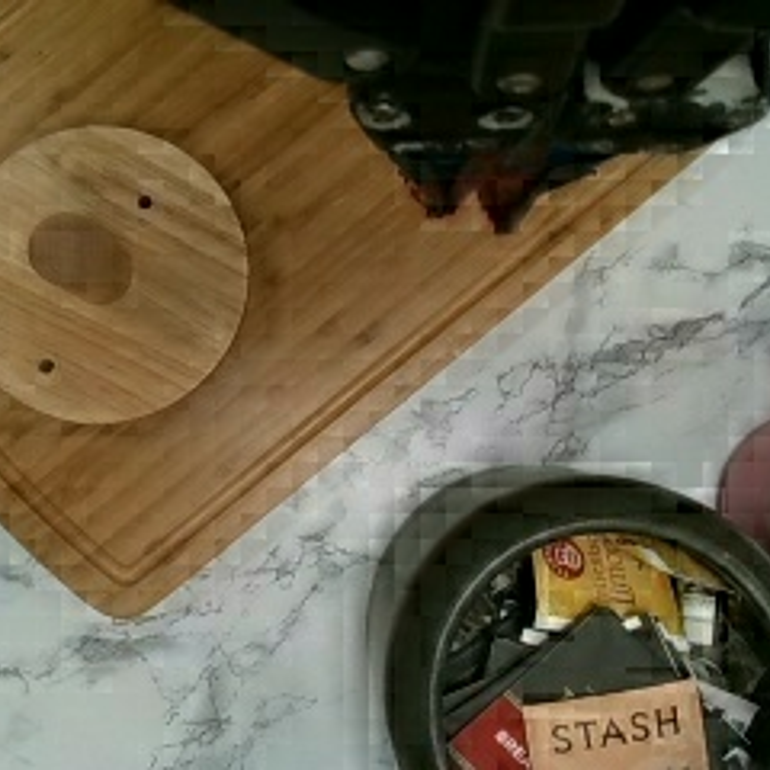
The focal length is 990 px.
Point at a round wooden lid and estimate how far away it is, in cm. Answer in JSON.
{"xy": [68, 239], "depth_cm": 40.7}
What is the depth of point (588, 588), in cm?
37.8
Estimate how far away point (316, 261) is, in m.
0.495
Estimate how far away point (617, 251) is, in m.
0.510
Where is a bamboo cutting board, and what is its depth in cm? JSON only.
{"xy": [126, 495], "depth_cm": 49.0}
